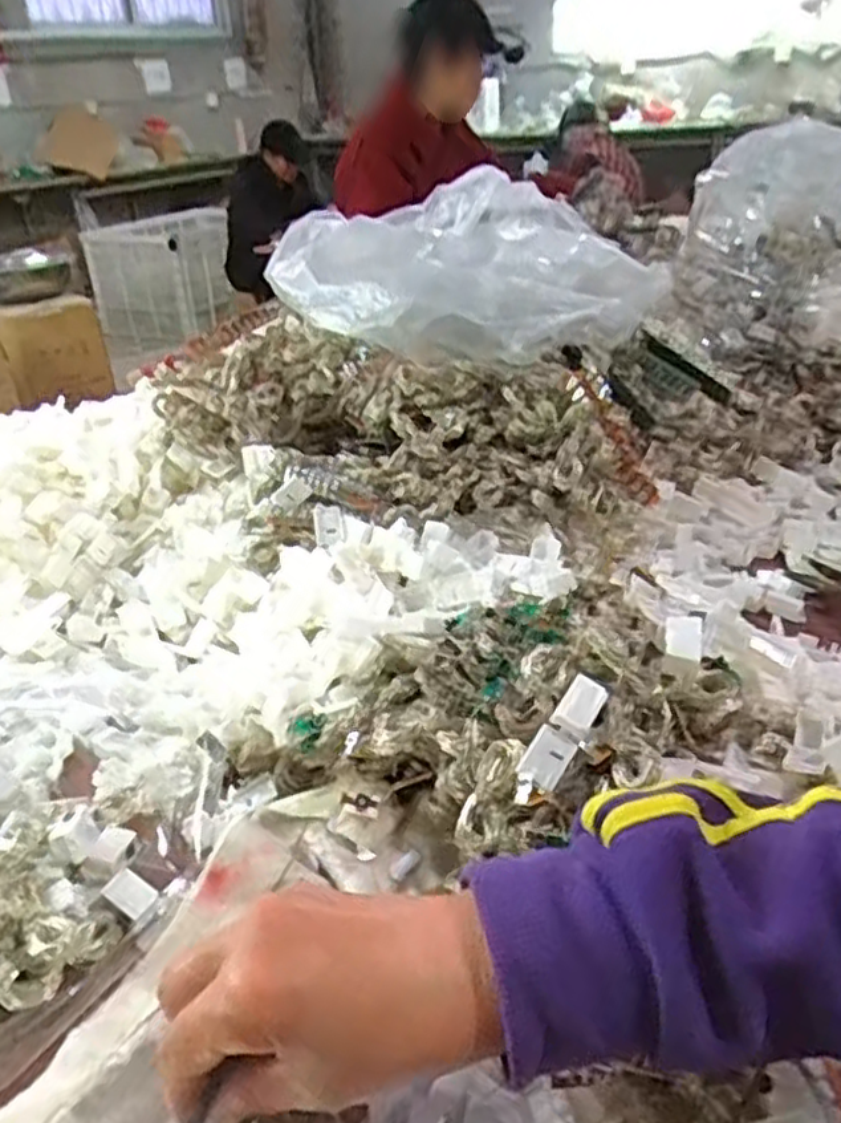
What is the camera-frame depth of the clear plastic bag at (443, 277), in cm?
85.1
